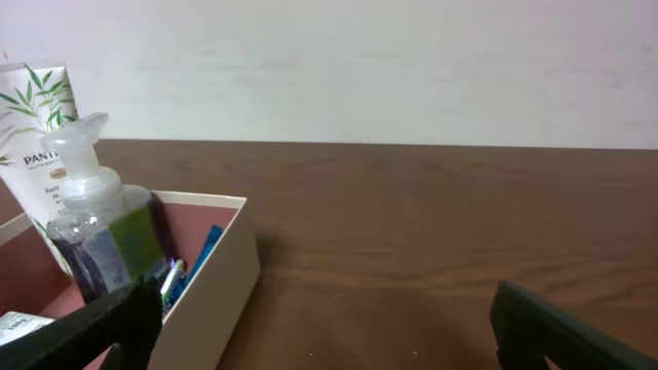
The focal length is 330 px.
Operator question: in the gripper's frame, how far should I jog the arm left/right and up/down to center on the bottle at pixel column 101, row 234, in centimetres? 17.4 cm to the left; 7.1 cm down
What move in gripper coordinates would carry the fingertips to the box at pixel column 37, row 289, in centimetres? 26.3 cm to the left; 14.1 cm down; 15.9 cm forward
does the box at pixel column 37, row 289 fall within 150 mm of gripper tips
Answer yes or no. no
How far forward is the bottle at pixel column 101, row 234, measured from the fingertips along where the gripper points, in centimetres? 14.2 cm
